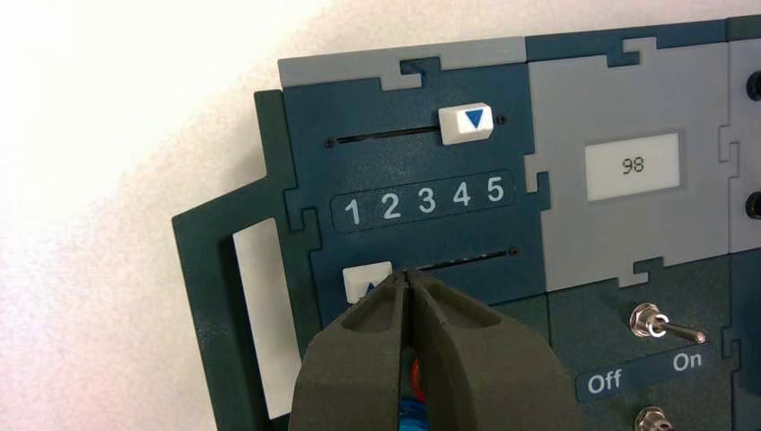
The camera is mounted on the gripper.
Give me the depth of the top slider.
5.5 inches
Estimate, in the real 3D scene, the distance from the top slider seen at column 467, row 121 to the small display seen at column 632, row 165.
3.4 inches
How far off is the small display from whoever took this picture?
6.7 inches
What's the minimum gripper opening that fits around the top slider?
0.7 inches
